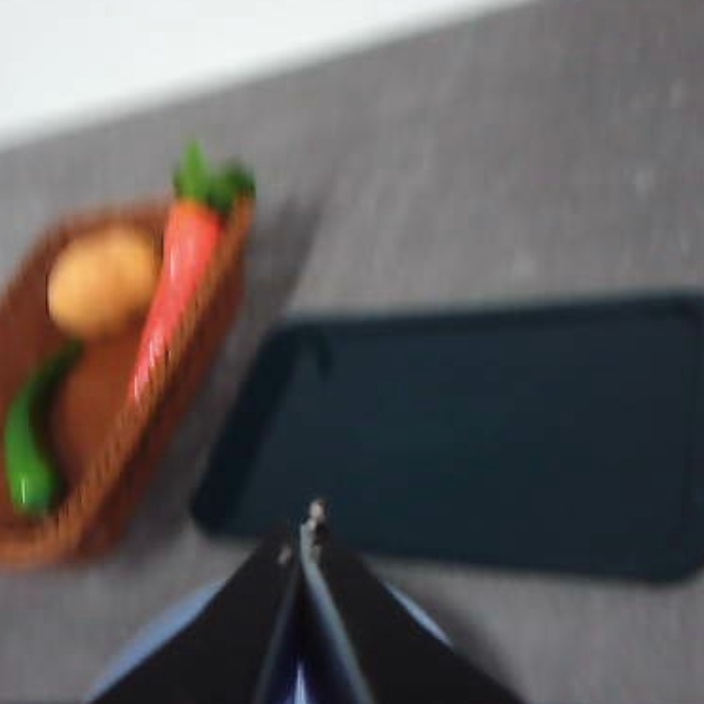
[request] How long is a straight line from the fingertips to the blue plate at 152,655?
A) 7cm
B) 3cm
C) 5cm
[reply] C
